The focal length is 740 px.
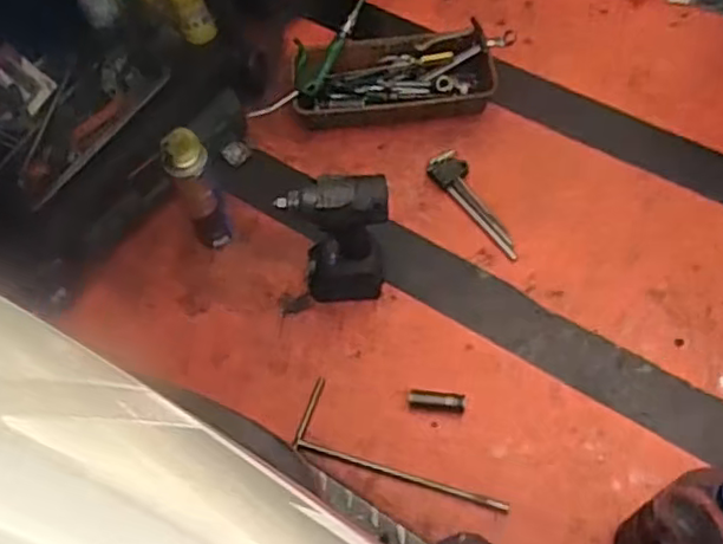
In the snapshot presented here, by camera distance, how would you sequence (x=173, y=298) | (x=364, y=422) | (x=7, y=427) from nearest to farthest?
1. (x=7, y=427)
2. (x=364, y=422)
3. (x=173, y=298)

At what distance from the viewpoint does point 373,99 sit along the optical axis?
132.7 centimetres

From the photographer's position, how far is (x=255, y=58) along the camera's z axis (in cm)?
133.4

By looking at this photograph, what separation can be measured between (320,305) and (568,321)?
0.379 metres

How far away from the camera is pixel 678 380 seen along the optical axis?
1061 mm

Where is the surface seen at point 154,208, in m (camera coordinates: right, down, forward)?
(-0.332, -0.101, 1.182)

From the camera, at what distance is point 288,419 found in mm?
1037

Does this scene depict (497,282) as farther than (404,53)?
No

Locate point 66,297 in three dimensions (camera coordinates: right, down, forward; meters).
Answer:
(-0.450, 0.039, 1.127)

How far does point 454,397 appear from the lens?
3.422ft

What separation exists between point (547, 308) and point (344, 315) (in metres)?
0.311

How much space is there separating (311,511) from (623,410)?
0.871m

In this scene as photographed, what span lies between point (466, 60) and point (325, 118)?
27.2cm

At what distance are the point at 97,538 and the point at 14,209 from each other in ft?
2.995

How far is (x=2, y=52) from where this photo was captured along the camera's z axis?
119.4 cm

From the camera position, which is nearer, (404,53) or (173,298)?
(173,298)

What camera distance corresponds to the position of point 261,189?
130.7cm

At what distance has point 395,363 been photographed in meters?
1.089

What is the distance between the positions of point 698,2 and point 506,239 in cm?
69.9

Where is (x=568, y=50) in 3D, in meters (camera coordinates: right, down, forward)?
(0.390, -0.417, 1.387)

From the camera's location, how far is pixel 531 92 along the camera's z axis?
1.375 m

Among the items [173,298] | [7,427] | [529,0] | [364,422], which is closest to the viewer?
[7,427]

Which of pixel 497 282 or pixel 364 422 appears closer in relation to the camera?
pixel 364 422
